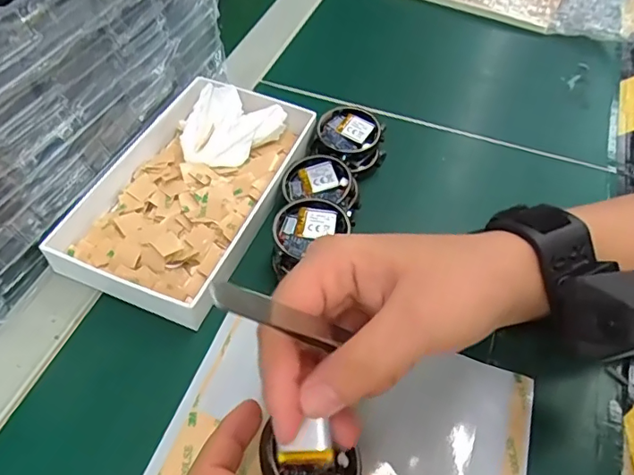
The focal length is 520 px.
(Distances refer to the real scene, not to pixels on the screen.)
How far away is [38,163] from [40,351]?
0.102 m

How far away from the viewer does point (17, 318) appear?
0.963 ft

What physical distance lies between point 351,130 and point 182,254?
14.8 cm

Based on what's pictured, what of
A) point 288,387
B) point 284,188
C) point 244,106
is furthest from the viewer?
point 244,106

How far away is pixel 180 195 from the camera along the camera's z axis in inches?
13.36

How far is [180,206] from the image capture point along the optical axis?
33.5 cm

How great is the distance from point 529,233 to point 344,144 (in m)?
0.169

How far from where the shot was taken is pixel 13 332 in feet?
0.948

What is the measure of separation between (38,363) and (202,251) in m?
0.106

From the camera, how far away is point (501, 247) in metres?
0.229

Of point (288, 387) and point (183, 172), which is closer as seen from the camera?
point (288, 387)

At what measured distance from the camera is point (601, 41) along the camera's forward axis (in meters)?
0.470

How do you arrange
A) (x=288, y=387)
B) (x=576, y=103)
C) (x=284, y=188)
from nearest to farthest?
(x=288, y=387), (x=284, y=188), (x=576, y=103)

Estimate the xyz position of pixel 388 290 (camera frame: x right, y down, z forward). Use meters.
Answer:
(0.028, 0.021, 0.204)

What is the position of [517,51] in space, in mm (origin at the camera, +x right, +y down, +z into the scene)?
(179, -167, 467)

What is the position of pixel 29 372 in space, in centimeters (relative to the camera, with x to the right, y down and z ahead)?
(-15.2, 7.2, 27.7)

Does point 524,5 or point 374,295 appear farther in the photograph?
point 524,5

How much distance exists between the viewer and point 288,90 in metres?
0.431

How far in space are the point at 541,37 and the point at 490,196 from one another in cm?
20.3

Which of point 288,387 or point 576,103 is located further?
point 576,103

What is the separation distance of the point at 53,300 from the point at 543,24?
47.4cm

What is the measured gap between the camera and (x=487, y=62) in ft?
1.496

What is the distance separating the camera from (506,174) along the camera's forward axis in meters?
0.386
